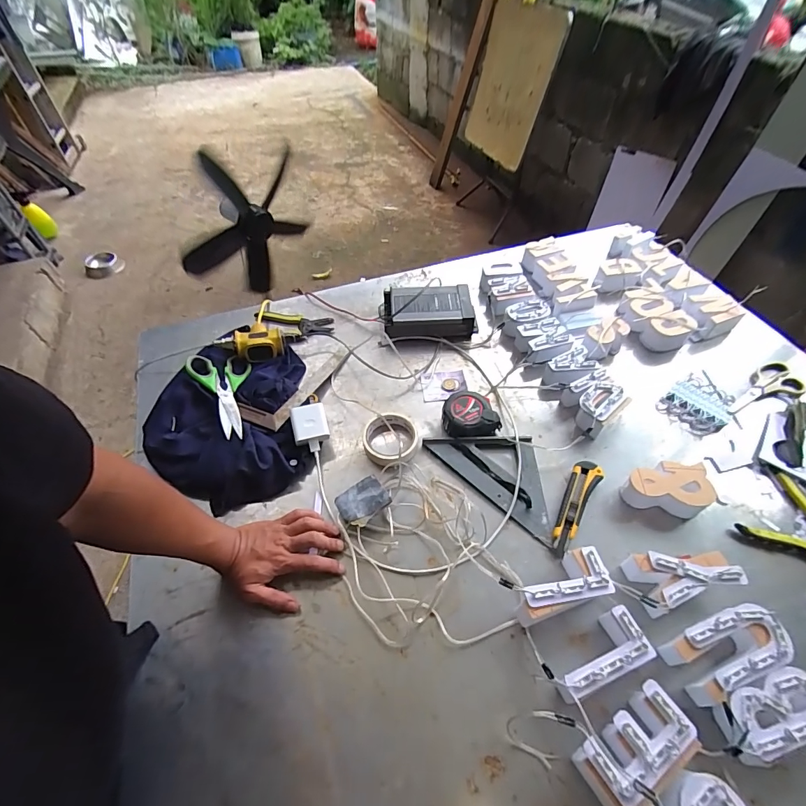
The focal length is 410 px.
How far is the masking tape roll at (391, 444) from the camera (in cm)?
67.3
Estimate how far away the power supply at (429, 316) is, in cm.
84.2
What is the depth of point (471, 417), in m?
0.68
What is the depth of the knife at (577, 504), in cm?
60.6
